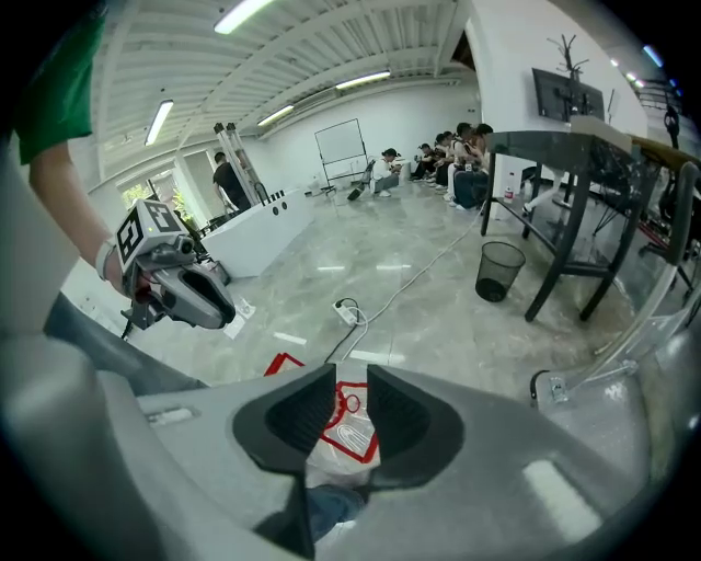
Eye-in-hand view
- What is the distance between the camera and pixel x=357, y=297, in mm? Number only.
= 1052
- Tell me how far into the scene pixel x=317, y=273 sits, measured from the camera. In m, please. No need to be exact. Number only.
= 1.36
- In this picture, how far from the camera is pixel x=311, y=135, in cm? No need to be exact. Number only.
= 368
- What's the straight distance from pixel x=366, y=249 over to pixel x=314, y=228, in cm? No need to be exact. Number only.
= 110
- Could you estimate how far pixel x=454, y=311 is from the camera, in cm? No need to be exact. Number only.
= 80
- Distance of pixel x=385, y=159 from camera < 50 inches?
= no
